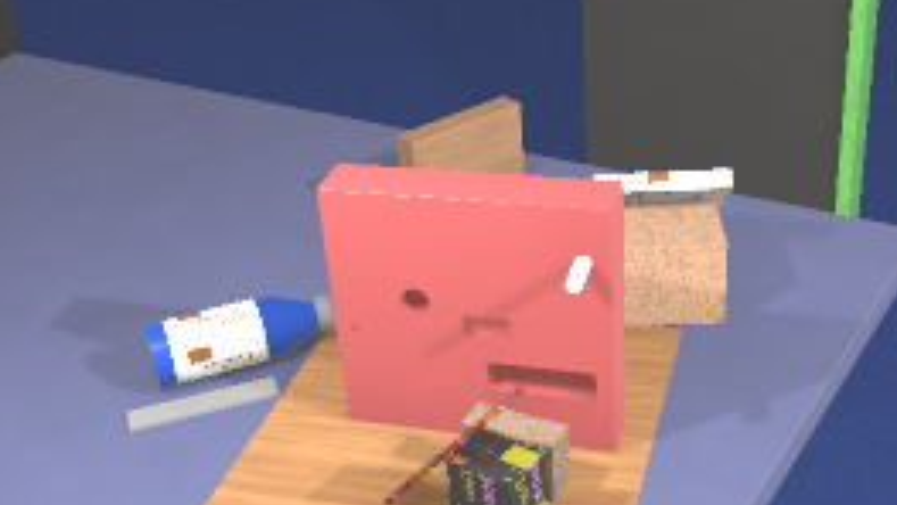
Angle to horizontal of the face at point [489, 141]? 90 degrees.
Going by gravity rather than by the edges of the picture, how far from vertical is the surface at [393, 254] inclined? 0 degrees.
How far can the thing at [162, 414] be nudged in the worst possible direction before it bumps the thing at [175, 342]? 1.5 cm.
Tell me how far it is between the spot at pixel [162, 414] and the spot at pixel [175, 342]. 5.9 cm.
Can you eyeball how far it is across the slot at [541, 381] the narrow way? 2.4 cm.
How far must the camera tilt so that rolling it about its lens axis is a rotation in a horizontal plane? 61 degrees.
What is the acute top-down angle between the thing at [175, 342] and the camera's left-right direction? 21 degrees.
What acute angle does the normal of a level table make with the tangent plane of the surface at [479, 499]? 0 degrees.
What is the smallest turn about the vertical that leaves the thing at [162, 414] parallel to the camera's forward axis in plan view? 75 degrees.
